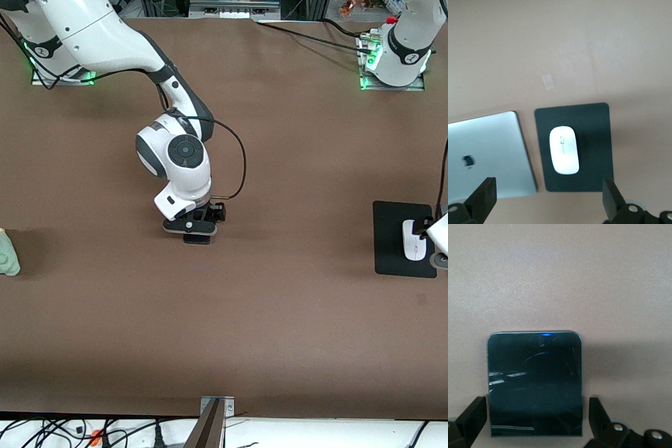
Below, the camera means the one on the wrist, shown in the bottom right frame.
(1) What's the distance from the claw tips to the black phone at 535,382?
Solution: Roughly 3.5 cm
